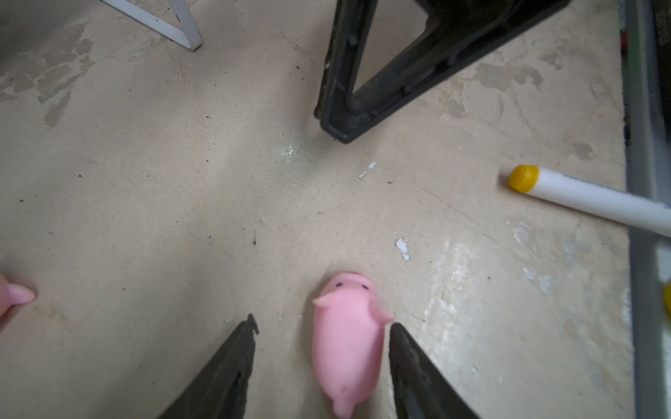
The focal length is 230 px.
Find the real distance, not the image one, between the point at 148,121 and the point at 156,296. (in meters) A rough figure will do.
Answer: Close to 0.12 m.
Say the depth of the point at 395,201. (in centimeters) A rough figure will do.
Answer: 14 cm, roughly.
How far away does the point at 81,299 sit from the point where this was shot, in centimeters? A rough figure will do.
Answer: 12 cm or so.
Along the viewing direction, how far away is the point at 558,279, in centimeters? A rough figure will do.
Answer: Depth: 12 cm.
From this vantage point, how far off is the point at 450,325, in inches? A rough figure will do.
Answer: About 4 in from the camera.
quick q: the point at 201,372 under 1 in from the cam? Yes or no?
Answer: no
